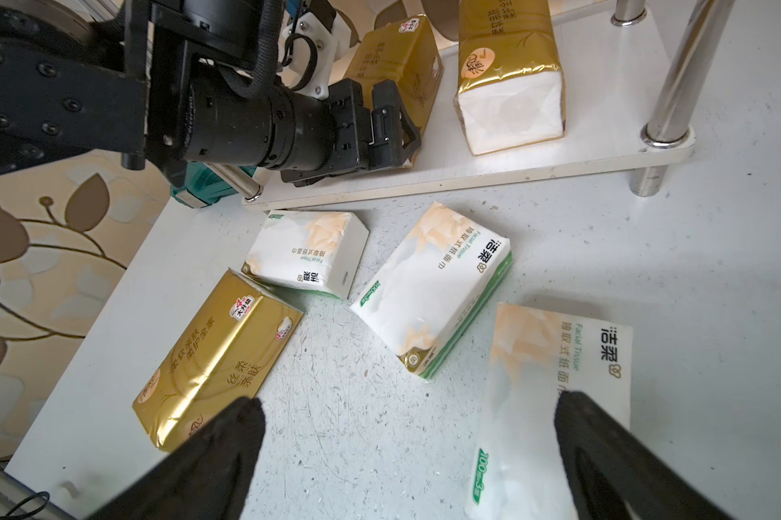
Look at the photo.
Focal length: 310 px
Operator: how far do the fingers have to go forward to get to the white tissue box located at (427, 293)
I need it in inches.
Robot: Approximately 6.4 inches
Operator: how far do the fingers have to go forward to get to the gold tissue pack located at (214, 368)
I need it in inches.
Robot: Approximately 6.1 inches
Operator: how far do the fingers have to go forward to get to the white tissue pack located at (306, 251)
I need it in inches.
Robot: Approximately 9.8 inches
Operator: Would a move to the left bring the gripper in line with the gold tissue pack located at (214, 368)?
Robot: Yes
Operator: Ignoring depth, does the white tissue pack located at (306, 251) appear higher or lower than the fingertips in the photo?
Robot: Higher
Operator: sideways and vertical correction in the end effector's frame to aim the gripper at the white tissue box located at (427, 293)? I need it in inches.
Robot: 0.8 inches right, 2.9 inches down
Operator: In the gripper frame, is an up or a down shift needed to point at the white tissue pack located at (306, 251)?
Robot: Down
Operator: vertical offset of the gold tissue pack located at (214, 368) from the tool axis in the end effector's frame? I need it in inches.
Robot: 6.1 inches down
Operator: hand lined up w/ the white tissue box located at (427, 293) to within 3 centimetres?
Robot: No
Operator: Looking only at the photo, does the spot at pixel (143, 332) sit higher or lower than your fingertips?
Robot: Higher
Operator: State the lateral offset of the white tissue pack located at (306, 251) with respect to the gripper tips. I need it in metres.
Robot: 0.114 metres left
